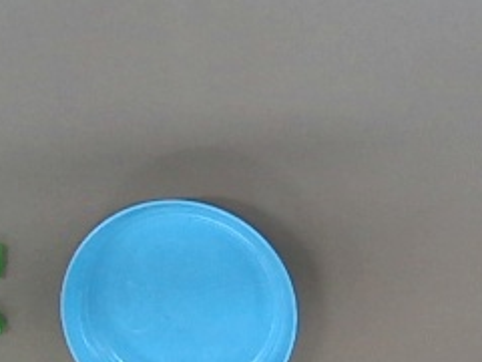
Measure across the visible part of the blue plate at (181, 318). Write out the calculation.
Physical size ≈ 19.6 cm
Opposite edges: (63, 312), (296, 312)
Apparent size = 296 - 63 = 233 px
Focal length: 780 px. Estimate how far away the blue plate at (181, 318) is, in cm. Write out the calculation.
Depth = focal length * physical size / apparent size = 780 * 19.6 / 233 = 65.6 cm
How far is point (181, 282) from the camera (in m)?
0.66
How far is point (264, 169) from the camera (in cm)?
64.6
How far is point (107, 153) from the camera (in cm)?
64.9
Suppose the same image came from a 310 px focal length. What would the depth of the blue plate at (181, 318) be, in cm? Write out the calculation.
Depth = focal length * physical size / apparent size = 310 * 19.6 / 233 = 26.1 cm
